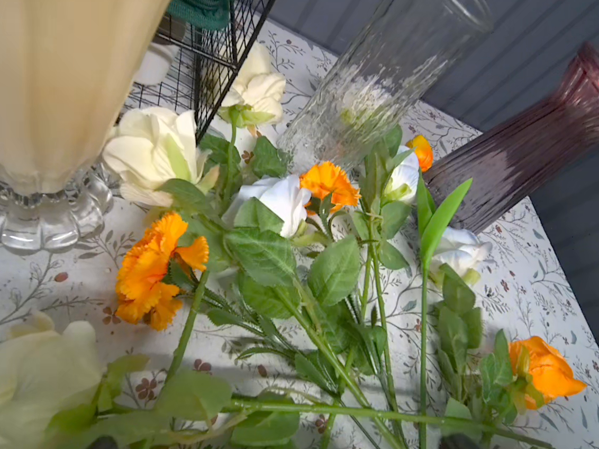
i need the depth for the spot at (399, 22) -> It's about 0.272 m away.
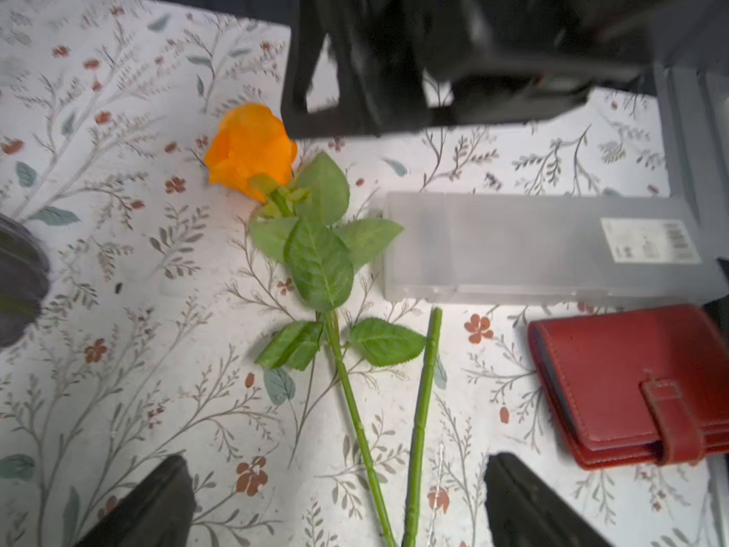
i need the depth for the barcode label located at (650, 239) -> It's about 0.242 m away.
